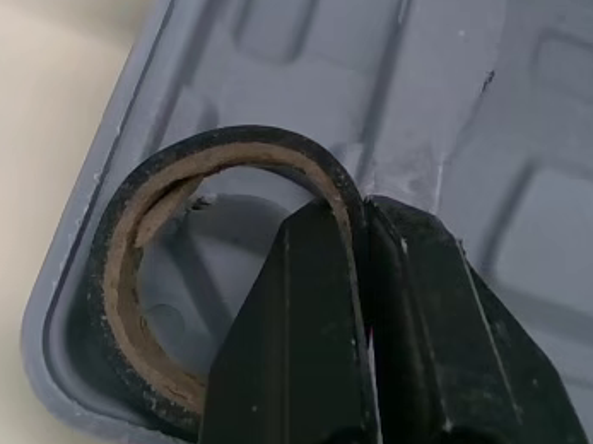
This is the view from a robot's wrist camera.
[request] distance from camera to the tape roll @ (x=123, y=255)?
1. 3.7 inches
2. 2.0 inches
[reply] 1.
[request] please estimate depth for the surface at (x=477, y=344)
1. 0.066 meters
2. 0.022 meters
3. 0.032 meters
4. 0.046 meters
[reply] 1.
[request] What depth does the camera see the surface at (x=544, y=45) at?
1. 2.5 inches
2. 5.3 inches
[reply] 2.
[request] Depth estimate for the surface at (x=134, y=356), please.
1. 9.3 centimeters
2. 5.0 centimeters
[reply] 1.
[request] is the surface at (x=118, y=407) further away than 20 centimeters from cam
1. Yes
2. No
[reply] 2.
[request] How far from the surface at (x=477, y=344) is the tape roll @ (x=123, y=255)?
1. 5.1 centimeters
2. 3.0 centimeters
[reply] 1.
